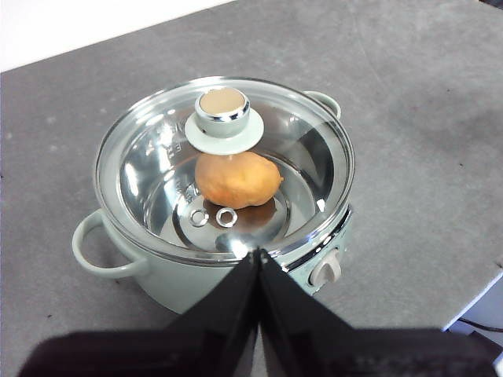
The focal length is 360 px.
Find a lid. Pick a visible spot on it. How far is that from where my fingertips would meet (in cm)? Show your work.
Where the fingertips would meet: pixel (257, 261), depth ≈ 13.3 cm
Lid: pixel (222, 117), depth ≈ 29.2 cm
Ahead = object depth - fingertip depth = 29.2 - 13.3 = 15.9 cm
Right of the fingertips ≈ -2.8 cm
Down from the fingertips ≈ -8.6 cm
Total distance = √(ahead² + right² + down²) = √(15.9² + (-2.8)² + (-8.6)²) = 18.3 cm
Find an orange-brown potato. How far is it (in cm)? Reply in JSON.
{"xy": [238, 181], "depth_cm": 37.0}
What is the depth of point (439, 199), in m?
0.48
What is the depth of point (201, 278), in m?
0.28
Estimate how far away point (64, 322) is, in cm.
37.8
